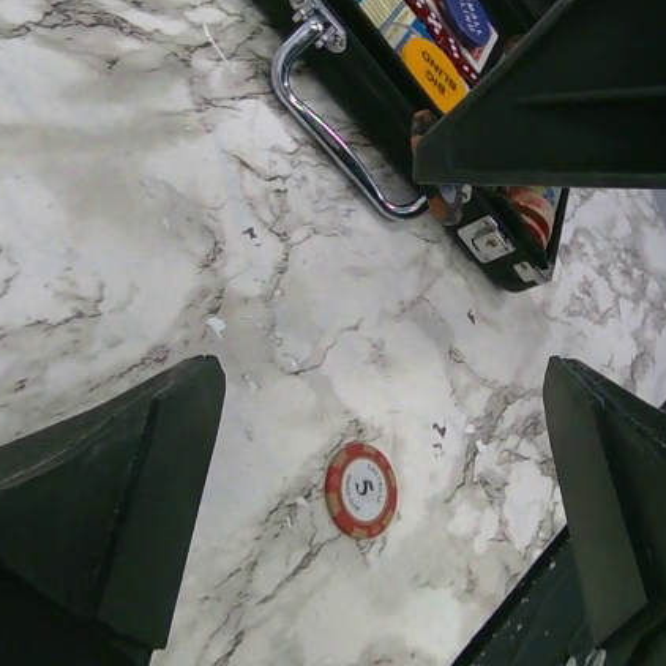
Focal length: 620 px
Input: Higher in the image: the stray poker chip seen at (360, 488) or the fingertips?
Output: the fingertips
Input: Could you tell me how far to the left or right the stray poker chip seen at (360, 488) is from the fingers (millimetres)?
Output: left by 14
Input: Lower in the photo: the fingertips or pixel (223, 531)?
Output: pixel (223, 531)
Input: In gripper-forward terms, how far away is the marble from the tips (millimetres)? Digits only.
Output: 86
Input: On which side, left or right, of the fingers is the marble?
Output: left
